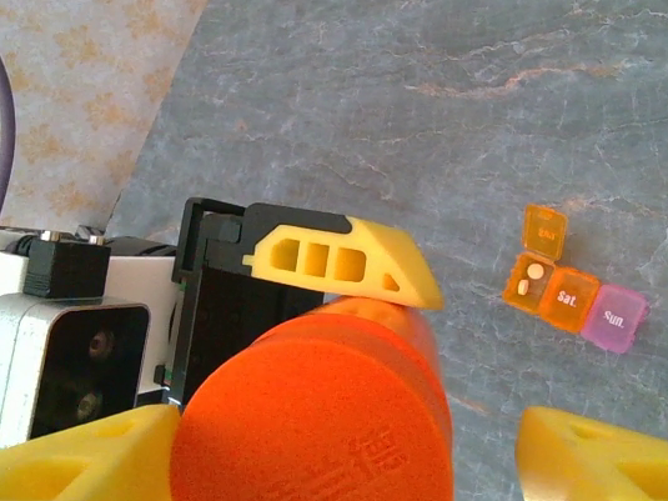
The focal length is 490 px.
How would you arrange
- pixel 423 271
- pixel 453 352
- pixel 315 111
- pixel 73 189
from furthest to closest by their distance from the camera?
pixel 73 189 > pixel 315 111 > pixel 453 352 > pixel 423 271

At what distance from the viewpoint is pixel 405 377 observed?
0.082 m

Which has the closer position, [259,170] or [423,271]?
[423,271]

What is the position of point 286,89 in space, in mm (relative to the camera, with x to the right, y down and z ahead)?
(-52, -177, 536)

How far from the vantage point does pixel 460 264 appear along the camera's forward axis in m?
0.393

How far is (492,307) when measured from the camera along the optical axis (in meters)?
0.373

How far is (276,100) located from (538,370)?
0.384 m

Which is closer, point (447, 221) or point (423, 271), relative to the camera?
point (423, 271)

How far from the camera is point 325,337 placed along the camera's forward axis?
8.4 centimetres

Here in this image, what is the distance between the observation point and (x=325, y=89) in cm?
50.2

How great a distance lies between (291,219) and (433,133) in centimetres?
29.2

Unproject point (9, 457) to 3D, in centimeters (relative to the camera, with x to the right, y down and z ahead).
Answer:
(-4.7, 3.0, 7.1)

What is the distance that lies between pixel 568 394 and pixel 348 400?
31.0 cm

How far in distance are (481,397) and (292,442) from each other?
32.2cm

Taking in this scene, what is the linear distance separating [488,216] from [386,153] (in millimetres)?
117

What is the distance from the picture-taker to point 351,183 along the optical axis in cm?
46.8

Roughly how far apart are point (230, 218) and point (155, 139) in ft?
1.842

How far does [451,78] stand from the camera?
0.418 m

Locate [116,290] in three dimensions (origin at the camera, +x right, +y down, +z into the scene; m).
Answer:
(-0.075, 0.014, 0.171)

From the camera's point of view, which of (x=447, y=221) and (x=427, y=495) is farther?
(x=447, y=221)

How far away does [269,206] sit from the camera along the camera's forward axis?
0.167 metres

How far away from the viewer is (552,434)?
0.078 m

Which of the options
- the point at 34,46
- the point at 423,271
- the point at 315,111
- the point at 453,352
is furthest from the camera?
the point at 34,46
